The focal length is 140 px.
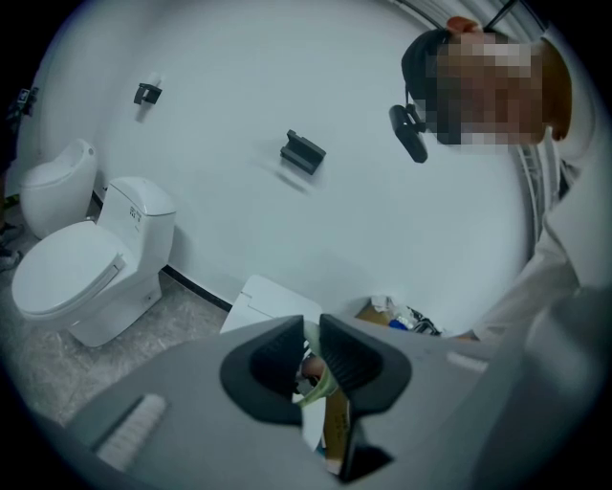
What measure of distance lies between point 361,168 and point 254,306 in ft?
2.460

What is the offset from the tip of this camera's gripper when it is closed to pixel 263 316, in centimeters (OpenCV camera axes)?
(-18.6, 22.1, 39.0)

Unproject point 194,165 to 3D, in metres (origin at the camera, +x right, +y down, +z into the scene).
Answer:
(-0.597, -0.410, 0.567)

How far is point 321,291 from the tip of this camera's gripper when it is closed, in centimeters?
76.3

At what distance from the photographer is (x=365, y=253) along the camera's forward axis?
0.744 m

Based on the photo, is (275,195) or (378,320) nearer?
(275,195)

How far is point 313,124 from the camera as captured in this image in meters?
0.528

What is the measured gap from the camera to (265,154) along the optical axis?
0.574 meters

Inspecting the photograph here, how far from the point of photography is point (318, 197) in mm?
647

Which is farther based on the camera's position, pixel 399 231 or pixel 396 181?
pixel 399 231

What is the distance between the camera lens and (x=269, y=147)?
0.563 m

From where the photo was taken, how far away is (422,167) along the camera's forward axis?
57.6 centimetres

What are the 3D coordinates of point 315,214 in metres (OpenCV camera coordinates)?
(0.023, -0.141, 0.675)

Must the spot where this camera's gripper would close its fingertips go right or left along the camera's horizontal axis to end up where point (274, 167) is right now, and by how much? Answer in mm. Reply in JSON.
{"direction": "left", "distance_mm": 168}

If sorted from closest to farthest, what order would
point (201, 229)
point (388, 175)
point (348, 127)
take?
point (348, 127) < point (388, 175) < point (201, 229)

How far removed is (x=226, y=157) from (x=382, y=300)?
1178 millimetres

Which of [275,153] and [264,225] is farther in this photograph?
[264,225]

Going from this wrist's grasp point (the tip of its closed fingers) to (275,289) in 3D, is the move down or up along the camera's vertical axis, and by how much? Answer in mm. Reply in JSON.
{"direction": "down", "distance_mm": 162}

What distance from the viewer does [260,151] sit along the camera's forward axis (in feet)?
1.864

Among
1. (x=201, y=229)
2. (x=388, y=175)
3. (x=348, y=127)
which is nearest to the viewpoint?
(x=348, y=127)

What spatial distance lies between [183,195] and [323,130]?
0.799 metres

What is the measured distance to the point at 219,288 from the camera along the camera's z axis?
2.714 feet

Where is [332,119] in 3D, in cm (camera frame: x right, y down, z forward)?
(9.8, -55.8, 51.7)

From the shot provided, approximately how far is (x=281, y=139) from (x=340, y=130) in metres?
0.267

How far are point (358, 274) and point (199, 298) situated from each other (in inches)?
42.92

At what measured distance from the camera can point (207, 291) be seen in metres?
0.835

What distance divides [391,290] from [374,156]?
2.588 feet
